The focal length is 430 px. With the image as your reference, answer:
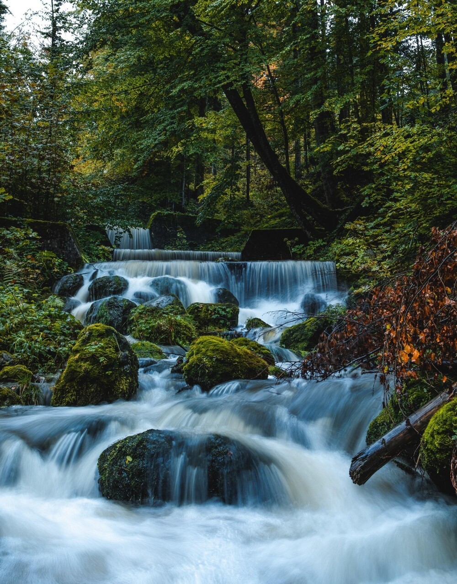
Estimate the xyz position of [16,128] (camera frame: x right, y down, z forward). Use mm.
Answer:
(-5497, -4225, 11188)

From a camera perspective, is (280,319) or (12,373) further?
(280,319)

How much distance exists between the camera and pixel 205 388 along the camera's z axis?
6336 mm

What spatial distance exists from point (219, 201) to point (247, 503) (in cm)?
1487

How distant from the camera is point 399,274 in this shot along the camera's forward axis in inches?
161

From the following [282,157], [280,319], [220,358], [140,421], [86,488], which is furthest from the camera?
[282,157]

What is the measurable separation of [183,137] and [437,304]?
11.8 metres

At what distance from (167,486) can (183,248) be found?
16.5 metres

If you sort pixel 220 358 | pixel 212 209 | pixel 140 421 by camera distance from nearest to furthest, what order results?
pixel 140 421, pixel 220 358, pixel 212 209

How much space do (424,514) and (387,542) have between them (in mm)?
377

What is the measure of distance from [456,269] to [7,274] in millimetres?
8788

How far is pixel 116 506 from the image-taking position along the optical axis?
12.6ft

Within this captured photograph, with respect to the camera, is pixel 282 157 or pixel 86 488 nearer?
pixel 86 488

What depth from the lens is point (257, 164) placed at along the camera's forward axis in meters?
24.9

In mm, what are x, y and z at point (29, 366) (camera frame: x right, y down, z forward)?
(-3169, 1196, 6895)

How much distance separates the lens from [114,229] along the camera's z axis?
1578 cm

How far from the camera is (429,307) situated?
10.5 feet

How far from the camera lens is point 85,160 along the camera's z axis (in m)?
17.7

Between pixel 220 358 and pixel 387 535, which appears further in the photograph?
pixel 220 358

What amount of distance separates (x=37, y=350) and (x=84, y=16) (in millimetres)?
11223

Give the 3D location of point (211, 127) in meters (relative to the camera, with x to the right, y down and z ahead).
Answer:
(-0.51, -4.87, 12.78)

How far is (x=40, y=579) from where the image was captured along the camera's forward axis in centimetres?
279

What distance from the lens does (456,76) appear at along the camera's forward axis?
26.1ft
